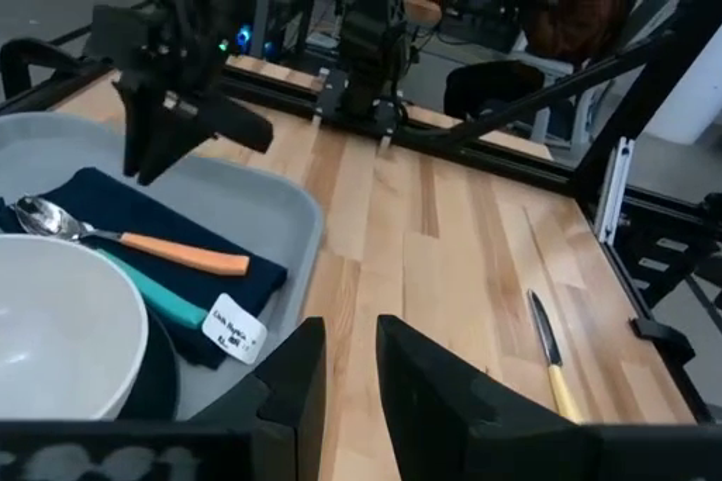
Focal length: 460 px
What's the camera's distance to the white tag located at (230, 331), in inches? ~13 in.
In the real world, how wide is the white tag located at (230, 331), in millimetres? ~34 mm.
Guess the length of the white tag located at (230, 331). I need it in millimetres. ~49 mm.
